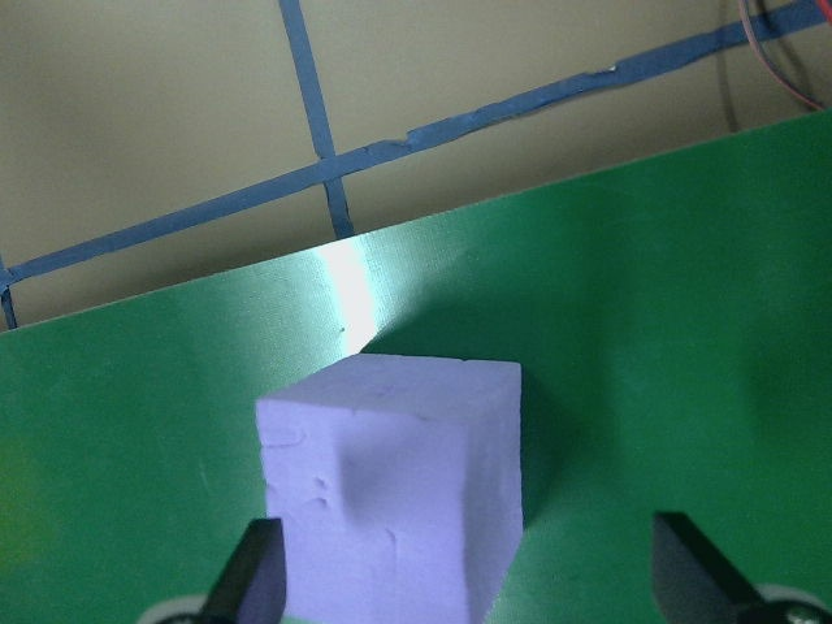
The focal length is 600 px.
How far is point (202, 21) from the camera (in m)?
0.289
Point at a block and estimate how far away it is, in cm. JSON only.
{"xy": [391, 454], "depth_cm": 14.6}
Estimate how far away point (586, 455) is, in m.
0.185
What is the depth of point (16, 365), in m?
0.267
